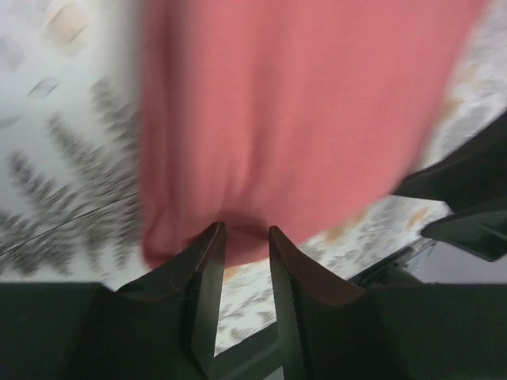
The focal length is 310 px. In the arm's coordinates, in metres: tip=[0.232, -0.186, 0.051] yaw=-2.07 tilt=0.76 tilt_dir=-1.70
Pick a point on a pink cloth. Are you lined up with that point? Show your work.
Pink cloth: at (289, 110)
Where the gripper would land if lowered vertically: (216, 208)
Gap right in the picture ≈ 0.052 m
Gap up in the picture ≈ 0.040 m
Picture right, in the arm's axes = (cos(yaw), sin(yaw)) = (cos(-2.07), sin(-2.07)) = (-0.479, -0.878)
Picture up, in the arm's axes = (-sin(yaw), cos(yaw)) = (0.878, -0.479)
Move = gap right · picture right + gap up · picture up = 0.052 · (-0.479, -0.878) + 0.040 · (0.878, -0.479) = (0.010, -0.065) m
Goal = tip + move = (0.232, -0.186) + (0.010, -0.065) = (0.242, -0.251) m
Distance to move = √(0.010² + (-0.065)²) = 0.066 m
Lined up (within 0.02 m)? 0.066 ≥ 0.02, so no
